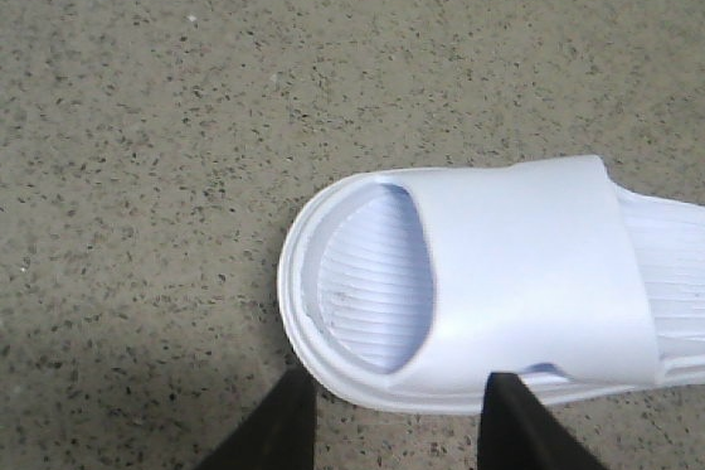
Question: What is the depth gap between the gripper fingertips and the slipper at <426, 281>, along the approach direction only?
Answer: around 10.2 centimeters

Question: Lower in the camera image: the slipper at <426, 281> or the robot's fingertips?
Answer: the robot's fingertips

